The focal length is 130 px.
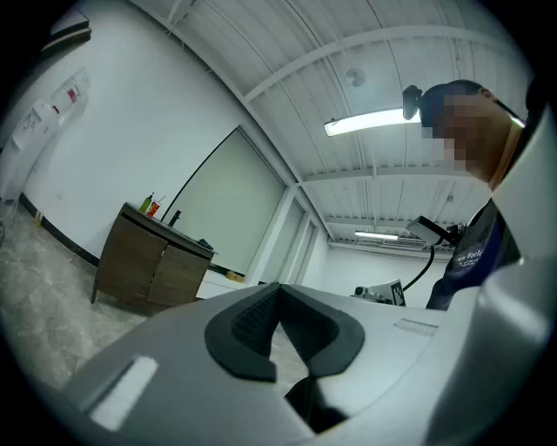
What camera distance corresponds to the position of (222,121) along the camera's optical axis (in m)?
1.519

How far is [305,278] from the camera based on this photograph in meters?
3.567

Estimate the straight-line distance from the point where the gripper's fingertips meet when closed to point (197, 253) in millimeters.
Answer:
1066

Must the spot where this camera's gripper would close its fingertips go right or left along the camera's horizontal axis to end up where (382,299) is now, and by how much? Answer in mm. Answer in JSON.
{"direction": "right", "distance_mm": 202}

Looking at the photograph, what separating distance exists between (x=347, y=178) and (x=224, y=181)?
219.4cm

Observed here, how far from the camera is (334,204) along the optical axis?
3.416 metres

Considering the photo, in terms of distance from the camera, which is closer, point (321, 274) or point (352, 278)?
point (352, 278)

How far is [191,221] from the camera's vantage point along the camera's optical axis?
1506 millimetres

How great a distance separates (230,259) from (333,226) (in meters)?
3.585

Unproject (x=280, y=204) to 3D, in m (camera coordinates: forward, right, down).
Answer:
(2.786, 0.070, -0.355)

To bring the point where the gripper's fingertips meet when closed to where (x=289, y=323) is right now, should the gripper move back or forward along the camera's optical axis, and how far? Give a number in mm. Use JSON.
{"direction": "back", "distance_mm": 22}

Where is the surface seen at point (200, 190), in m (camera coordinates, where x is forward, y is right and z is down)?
(1.579, -1.020, -0.406)

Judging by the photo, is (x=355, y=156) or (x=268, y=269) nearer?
(x=355, y=156)

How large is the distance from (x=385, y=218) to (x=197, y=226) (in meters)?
4.247

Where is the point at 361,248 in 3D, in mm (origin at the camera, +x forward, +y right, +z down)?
(4167, 3004, 997)

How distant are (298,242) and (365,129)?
2.743 meters

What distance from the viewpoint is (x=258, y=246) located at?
7.997 ft

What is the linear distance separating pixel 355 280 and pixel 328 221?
7.335ft

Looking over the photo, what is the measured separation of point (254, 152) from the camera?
2244 millimetres

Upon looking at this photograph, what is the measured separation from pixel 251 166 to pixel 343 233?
395.5 cm

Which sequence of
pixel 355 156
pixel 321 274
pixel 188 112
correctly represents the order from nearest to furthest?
1. pixel 188 112
2. pixel 355 156
3. pixel 321 274

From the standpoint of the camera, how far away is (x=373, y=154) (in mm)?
1596

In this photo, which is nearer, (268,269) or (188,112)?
(188,112)

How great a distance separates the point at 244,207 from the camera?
7.086 ft

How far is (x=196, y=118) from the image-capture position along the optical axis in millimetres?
1239

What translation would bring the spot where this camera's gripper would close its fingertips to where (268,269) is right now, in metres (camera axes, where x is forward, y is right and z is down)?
(2.607, -0.199, 0.997)

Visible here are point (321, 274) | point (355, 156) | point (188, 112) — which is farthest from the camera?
point (321, 274)
